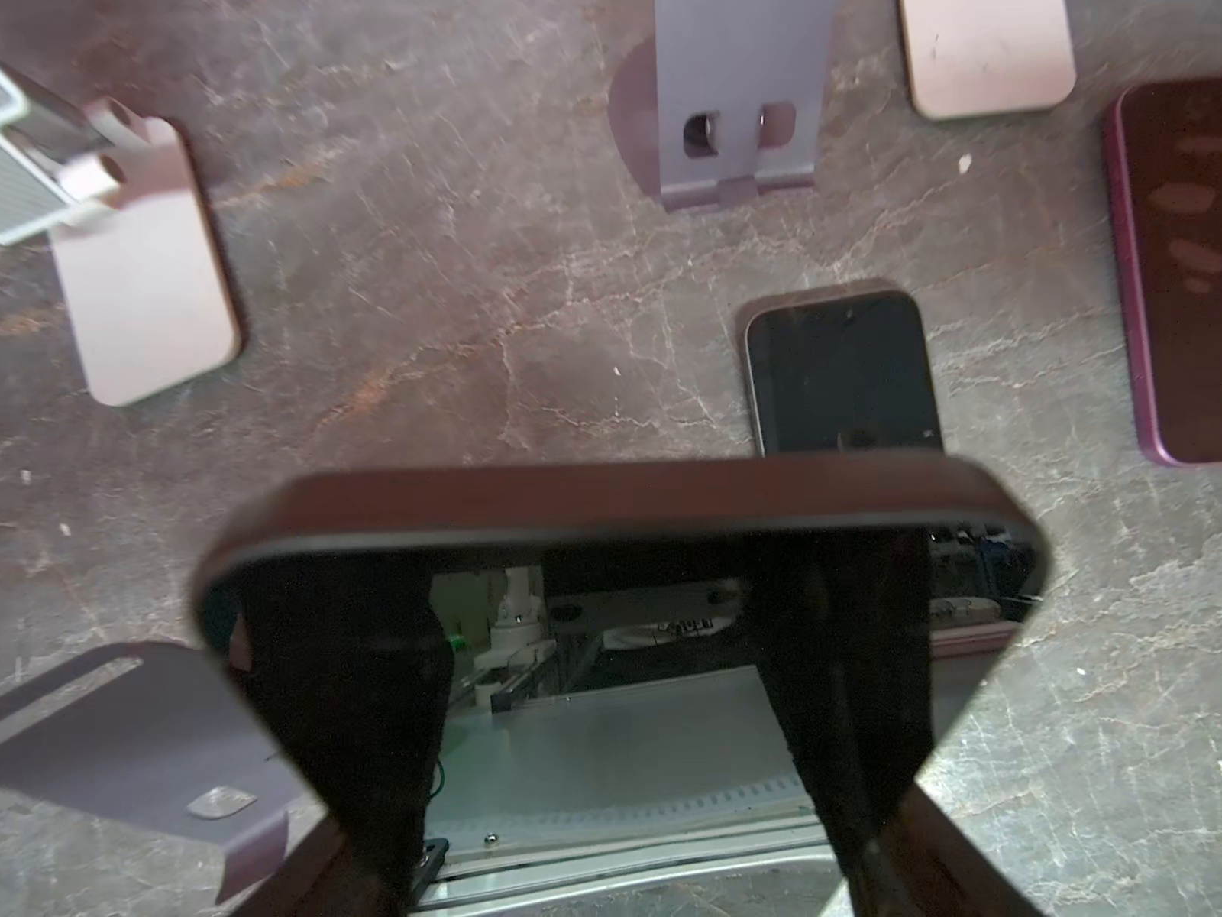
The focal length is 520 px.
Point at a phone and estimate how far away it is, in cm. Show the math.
Pixel: (839, 377)
Opposite edges: (750, 386), (928, 368)
Size in the image = sqrt((928 - 750)**2 + (386 - 368)**2) = 179 px
Physical size ~ 7.1 cm
Depth = focal length * physical size / size in the image = 520 * 7.1 / 179 = 20.6 cm
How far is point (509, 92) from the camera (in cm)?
23.1
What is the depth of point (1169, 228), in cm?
20.5
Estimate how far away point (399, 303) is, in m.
0.225
